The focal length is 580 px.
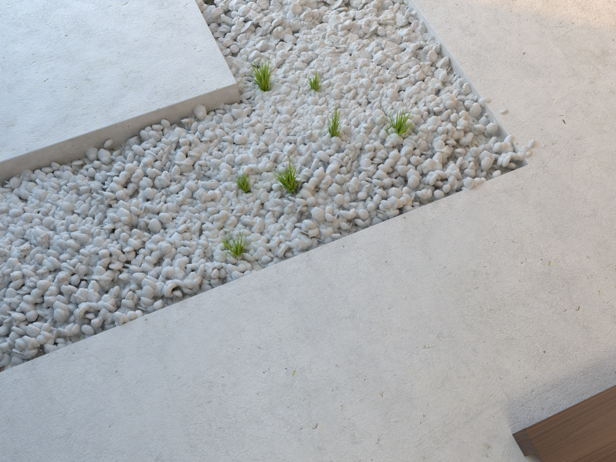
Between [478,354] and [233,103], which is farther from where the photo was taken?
[233,103]

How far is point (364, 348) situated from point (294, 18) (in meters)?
1.41

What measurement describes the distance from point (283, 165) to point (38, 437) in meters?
1.17

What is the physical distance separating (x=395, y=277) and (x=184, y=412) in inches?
30.7

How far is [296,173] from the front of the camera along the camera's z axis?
208 centimetres

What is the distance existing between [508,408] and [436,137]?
1.00 metres

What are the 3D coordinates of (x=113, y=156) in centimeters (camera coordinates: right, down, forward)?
(-70, -27, 211)

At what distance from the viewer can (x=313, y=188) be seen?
6.61 feet

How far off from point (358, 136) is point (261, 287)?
0.67 m

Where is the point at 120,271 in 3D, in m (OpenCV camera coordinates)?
(-0.62, 0.13, 1.90)

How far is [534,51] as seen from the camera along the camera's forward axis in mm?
2335

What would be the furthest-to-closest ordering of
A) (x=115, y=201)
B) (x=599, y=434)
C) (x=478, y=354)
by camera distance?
1. (x=115, y=201)
2. (x=478, y=354)
3. (x=599, y=434)

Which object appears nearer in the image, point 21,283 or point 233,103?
point 21,283

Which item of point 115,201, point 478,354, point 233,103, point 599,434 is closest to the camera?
point 599,434

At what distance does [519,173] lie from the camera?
2061mm

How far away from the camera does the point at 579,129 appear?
84.9 inches

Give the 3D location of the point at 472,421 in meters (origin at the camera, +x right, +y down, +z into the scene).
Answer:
(0.48, 0.56, 1.65)

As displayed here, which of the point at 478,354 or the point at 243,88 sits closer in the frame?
the point at 478,354

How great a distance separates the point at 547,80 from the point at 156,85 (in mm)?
1470

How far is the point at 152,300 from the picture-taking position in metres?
1.84

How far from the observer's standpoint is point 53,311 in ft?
5.99

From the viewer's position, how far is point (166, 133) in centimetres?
215

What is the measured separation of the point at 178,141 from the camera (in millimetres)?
2119
